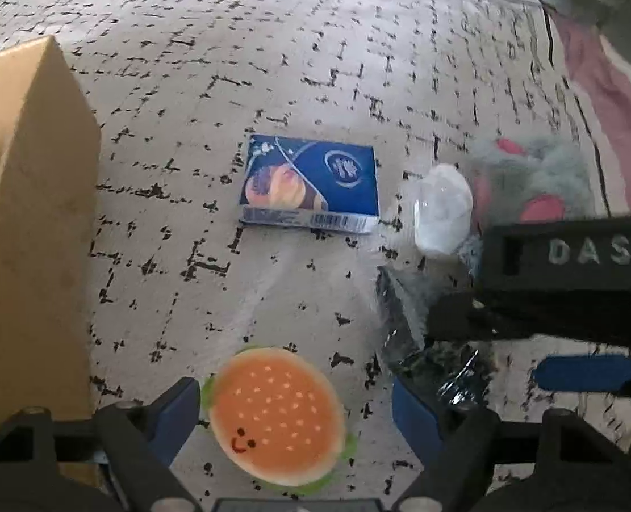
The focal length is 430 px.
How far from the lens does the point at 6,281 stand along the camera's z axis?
0.10 meters

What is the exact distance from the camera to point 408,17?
1.210ft

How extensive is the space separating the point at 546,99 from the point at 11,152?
0.43 metres

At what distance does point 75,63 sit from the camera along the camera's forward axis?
0.27 meters

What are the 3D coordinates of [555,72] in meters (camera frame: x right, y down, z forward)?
(0.285, -0.221, 0.411)

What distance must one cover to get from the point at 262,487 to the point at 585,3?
1213mm

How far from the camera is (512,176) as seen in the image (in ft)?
0.65

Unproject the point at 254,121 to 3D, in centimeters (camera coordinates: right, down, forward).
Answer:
(-3.7, -8.4, 25.4)

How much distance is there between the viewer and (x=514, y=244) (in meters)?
0.09

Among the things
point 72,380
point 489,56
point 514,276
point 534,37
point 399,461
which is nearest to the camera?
point 514,276

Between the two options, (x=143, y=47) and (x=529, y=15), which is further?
(x=529, y=15)

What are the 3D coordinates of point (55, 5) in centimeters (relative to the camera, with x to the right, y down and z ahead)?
(-27.2, -27.6, 33.2)

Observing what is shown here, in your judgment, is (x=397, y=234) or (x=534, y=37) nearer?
(x=397, y=234)

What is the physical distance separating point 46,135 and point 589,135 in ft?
1.44

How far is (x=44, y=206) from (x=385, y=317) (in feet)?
0.51

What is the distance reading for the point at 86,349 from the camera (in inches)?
6.28

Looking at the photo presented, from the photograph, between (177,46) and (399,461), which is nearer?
(399,461)

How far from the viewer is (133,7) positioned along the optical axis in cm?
33.3

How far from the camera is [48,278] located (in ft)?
0.44

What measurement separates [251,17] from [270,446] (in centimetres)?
34.1

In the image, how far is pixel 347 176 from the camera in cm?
21.2

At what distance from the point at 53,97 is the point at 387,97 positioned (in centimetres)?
21.9

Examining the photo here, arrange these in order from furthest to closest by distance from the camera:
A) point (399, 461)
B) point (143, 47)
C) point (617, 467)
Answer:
point (143, 47) → point (399, 461) → point (617, 467)
